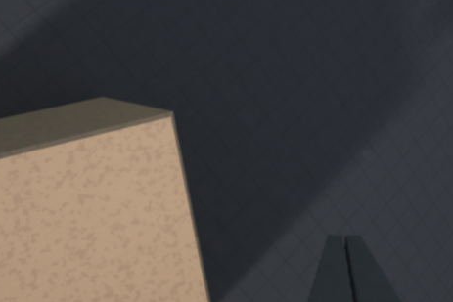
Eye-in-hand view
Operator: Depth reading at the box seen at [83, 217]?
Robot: 9.8 cm.
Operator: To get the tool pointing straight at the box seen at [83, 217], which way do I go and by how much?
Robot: Shift 4.9 cm to the left and 3.1 cm up.
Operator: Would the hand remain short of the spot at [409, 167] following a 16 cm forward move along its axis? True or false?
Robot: False
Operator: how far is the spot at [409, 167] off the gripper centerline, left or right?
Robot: Probably 3.2 cm to the right.
